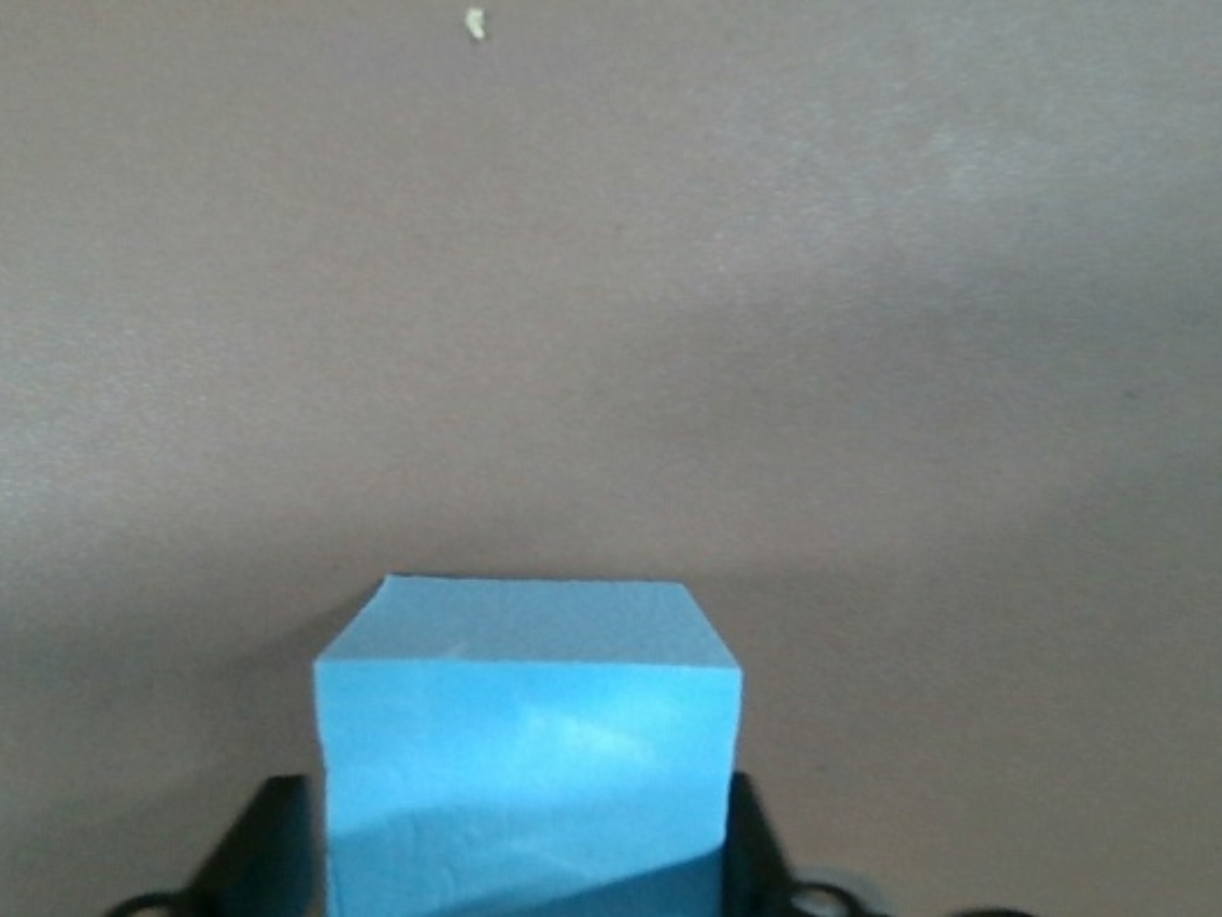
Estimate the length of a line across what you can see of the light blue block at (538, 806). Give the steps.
True size ≈ 5.5 cm
Edges: (327, 806), (725, 806)
Apparent size = 725 − 327 = 398 px
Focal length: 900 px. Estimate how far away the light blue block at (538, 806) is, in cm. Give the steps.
Depth = focal length × true size ÷ apparent size = 900 × 5.5 ÷ 398 = 12.4 cm
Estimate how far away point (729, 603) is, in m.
0.181
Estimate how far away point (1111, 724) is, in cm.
19.0
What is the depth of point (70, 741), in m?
0.174
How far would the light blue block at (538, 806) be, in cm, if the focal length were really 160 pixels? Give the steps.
Depth = focal length × true size ÷ apparent size = 160 × 5.5 ÷ 398 = 2.2 cm
